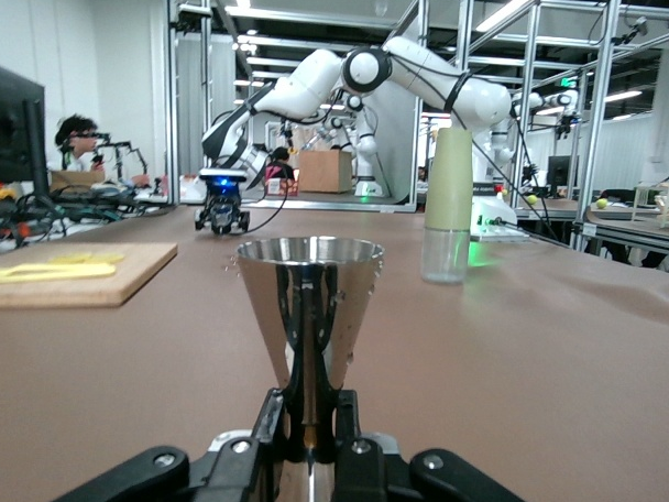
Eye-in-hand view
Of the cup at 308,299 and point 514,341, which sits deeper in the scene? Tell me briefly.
Probably point 514,341.
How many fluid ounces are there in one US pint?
16 US fluid ounces
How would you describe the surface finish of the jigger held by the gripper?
Smooth, shiny and reflective
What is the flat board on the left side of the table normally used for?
It is normally used as a surface for cutting food.
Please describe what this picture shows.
A gripper holds a metal jigger above a brown table, with a board, a green and clear container and a white robotic arm beyond it.
